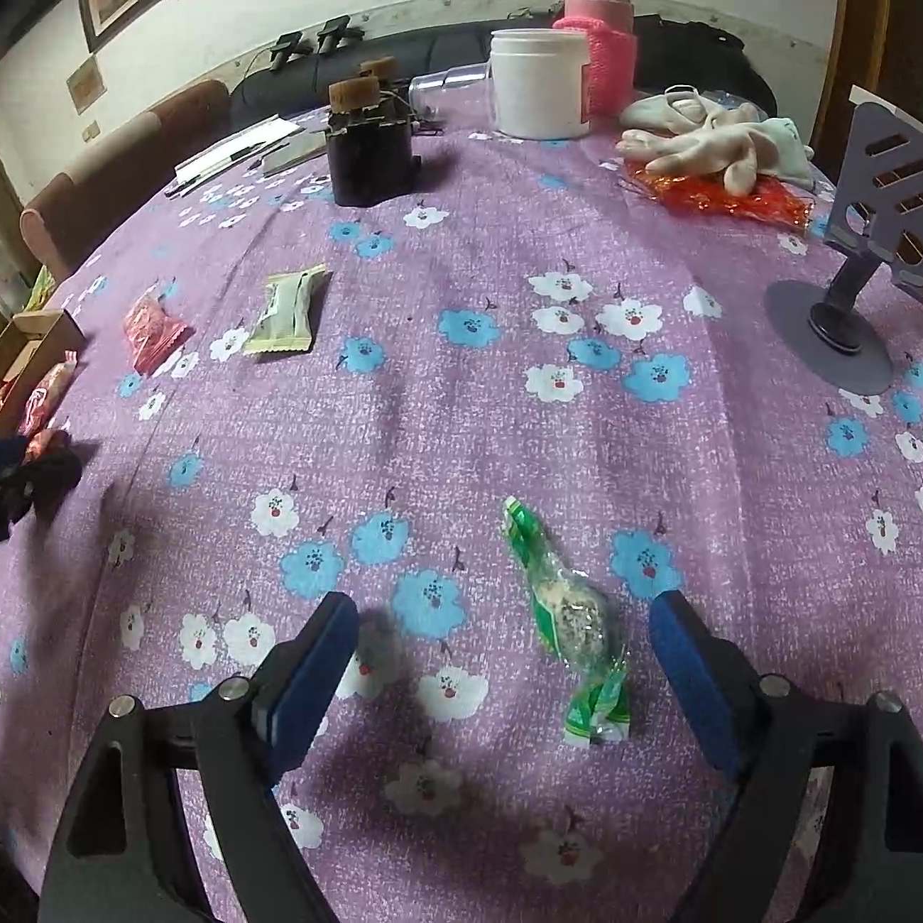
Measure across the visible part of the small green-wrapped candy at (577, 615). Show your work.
True size ≈ 1.9 cm
Edges: (536, 627), (608, 606)
Size in pixels = √((608 − 536)² + (627 − 606)²) = 75 px
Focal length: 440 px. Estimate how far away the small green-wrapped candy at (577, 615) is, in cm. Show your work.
Depth = focal length × true size ÷ size in pixels = 440 × 1.9 ÷ 75 = 11.1 cm
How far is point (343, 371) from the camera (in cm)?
16.7
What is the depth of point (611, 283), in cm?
18.0
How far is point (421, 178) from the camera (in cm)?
24.6
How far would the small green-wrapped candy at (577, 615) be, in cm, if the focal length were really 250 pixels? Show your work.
Depth = focal length × true size ÷ size in pixels = 250 × 1.9 ÷ 75 = 6.3 cm
